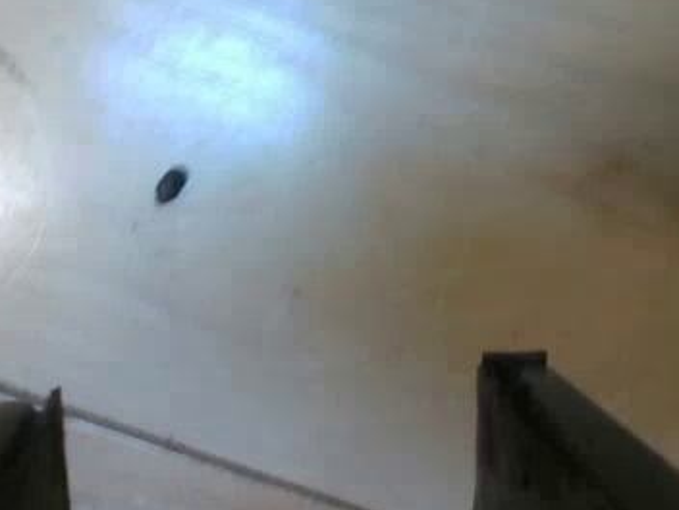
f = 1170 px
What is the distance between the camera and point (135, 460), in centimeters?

Around 28.4 centimeters.

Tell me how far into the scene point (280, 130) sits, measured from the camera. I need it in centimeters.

Somewhere near 26.7 centimeters.

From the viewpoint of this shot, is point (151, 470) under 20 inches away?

yes

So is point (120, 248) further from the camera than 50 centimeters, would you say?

no

